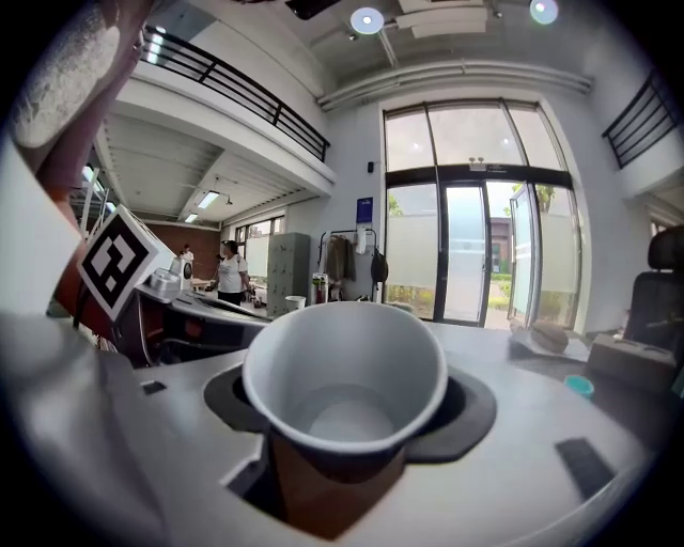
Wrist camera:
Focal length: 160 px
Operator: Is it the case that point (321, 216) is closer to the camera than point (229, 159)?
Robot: no
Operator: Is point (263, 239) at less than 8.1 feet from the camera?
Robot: no
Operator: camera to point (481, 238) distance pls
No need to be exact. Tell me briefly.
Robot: Roughly 6 feet.
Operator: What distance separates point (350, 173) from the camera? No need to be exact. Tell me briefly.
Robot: 9 feet.
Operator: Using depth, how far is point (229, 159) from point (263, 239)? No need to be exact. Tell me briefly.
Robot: Close to 10 feet.
